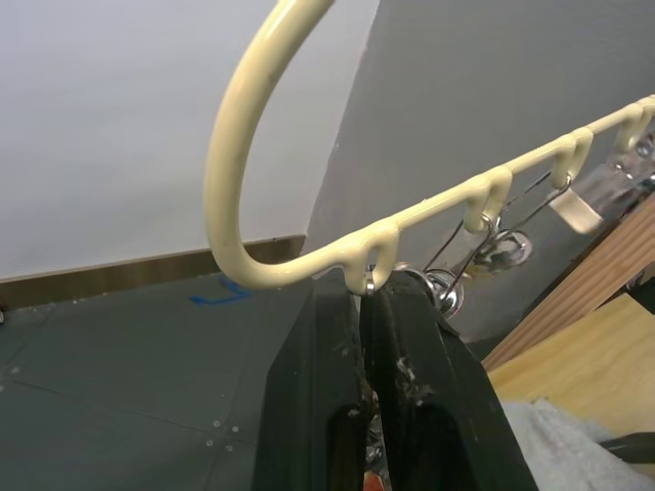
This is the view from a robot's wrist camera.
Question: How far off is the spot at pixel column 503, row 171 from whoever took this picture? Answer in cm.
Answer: 9.2

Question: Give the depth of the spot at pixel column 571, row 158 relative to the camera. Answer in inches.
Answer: 4.5

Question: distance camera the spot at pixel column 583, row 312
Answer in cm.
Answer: 45.4

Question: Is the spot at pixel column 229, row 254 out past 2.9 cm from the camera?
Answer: yep

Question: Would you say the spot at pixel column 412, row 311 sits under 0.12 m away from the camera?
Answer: yep

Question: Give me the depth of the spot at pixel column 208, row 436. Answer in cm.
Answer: 85.2

